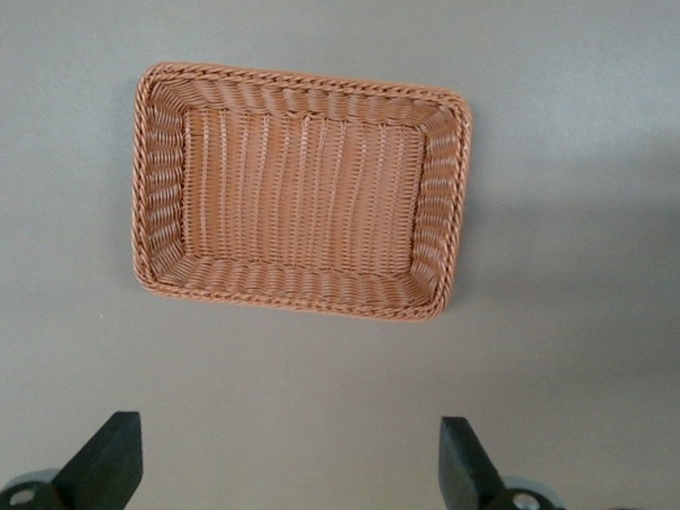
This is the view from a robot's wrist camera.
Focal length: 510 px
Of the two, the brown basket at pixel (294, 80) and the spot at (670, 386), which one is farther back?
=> spot at (670, 386)
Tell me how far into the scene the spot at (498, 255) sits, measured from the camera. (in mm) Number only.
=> 604
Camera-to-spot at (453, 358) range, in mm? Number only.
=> 626
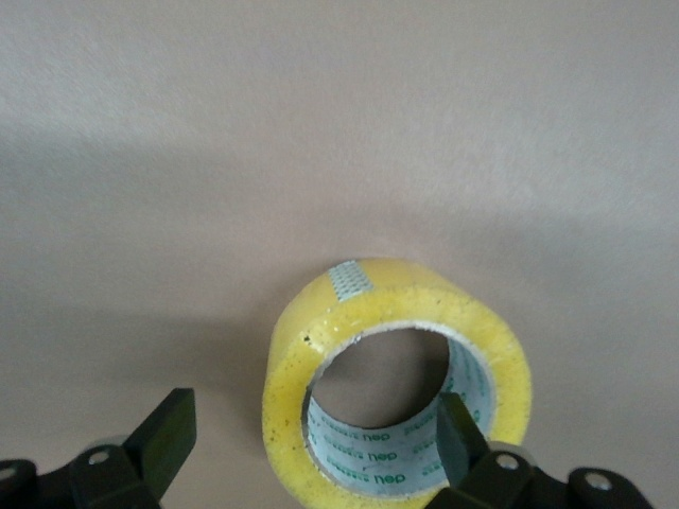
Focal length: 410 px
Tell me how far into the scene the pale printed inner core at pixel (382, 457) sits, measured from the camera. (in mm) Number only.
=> 193
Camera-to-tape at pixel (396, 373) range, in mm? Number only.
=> 208
